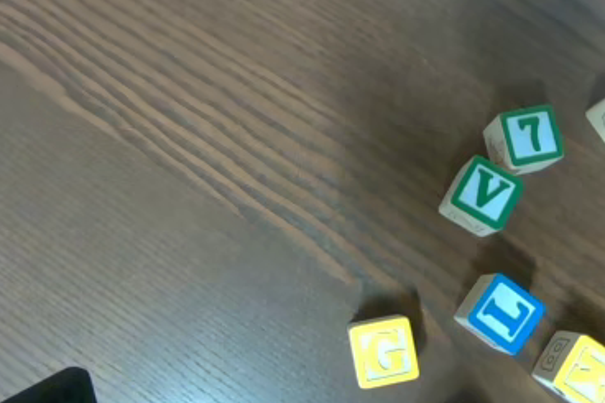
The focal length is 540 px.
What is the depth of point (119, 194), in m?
0.30
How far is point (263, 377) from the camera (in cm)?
28.7
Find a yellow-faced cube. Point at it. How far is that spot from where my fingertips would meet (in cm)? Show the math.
Where the fingertips would meet: at (344, 400), depth: about 9.5 cm
Yellow-faced cube: at (380, 336), depth: about 26.3 cm
Forward = object depth - fingertip depth = 26.3 - 9.5 = 16.8 cm
Right of the fingertips: about 1.6 cm
Down from the fingertips: about 2.8 cm
Distance = sqrt(forward^2 + right^2 + down^2) = sqrt(16.8^2 + 1.6^2 + 2.8^2) = 17.1 cm
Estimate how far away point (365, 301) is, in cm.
29.5
